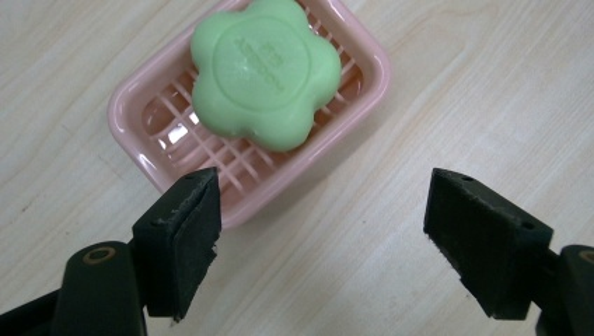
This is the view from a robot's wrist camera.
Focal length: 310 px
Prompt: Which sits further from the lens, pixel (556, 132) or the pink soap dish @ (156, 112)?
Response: Pixel (556, 132).

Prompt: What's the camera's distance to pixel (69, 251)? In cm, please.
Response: That's 16 centimeters.

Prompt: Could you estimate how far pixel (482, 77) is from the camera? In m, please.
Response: I'd say 0.18 meters.

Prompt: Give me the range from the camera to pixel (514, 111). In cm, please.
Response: The camera is 18 centimeters from pixel (514, 111).

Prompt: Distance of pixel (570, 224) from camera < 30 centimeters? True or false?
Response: true

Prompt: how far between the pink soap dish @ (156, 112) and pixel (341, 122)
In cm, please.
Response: Just about 9 centimeters.

